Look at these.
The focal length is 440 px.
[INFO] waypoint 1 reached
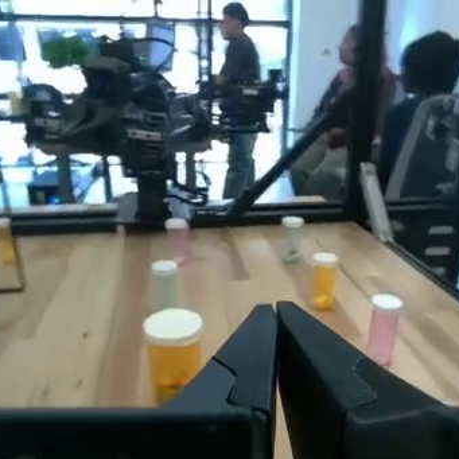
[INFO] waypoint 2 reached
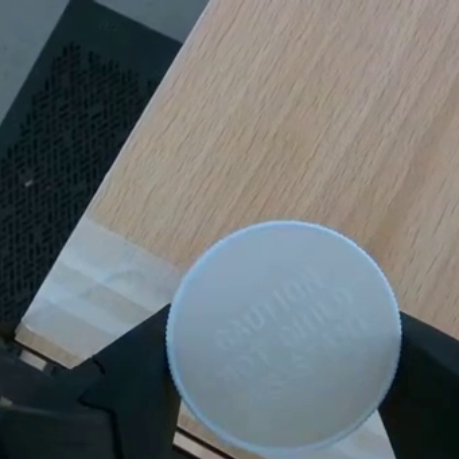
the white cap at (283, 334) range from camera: 8.1 cm
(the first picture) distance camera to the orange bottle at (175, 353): 32.8 cm
